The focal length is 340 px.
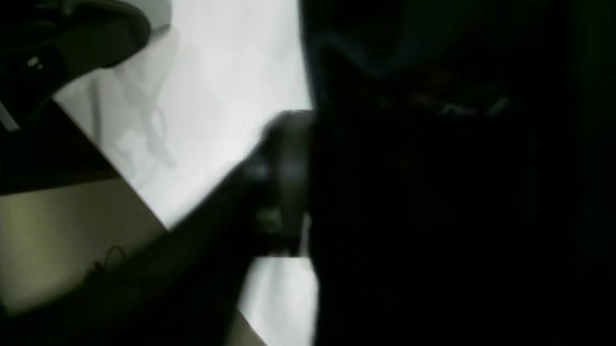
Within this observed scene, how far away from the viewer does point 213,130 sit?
242mm

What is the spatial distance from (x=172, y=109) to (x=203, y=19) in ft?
0.235

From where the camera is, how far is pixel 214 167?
0.247 metres

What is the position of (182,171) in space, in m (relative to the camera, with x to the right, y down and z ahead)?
(-0.095, -0.001, 0.267)

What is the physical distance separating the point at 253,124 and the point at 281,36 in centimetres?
5.8

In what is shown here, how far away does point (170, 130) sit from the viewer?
0.269 m

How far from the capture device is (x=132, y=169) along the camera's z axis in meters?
0.305

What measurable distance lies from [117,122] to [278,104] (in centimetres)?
17.7

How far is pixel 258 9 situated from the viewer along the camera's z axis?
8.08 inches

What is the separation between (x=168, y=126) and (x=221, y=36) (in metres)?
0.086

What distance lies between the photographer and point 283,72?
0.664 feet

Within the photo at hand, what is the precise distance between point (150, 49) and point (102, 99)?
0.083 metres

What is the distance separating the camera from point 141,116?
11.28 inches

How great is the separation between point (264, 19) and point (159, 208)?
0.580 ft

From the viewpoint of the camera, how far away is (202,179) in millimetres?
256

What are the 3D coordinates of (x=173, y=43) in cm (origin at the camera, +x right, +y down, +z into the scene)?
(-9.7, -9.5, 25.2)

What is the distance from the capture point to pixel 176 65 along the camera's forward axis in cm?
25.4

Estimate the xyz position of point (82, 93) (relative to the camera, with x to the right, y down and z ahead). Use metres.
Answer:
(-0.209, -0.075, 0.333)

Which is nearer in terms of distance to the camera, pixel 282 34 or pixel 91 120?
pixel 282 34
